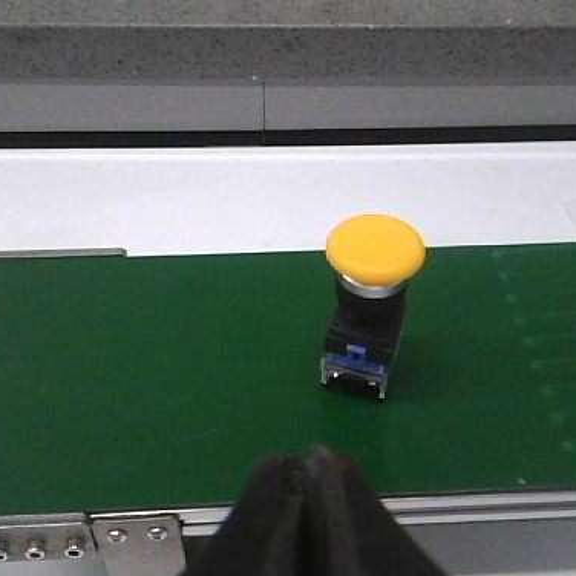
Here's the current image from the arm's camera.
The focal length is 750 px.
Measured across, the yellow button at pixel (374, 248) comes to 37 millimetres.
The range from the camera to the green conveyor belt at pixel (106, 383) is 336 millimetres.
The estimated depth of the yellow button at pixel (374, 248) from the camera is 285 millimetres.
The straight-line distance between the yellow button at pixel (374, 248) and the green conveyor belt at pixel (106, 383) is 137 millimetres.
